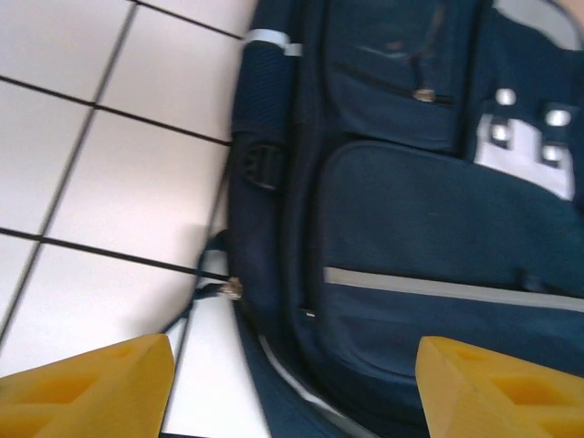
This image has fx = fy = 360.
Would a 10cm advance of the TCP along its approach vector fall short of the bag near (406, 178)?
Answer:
yes
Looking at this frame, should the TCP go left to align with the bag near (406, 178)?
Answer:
no
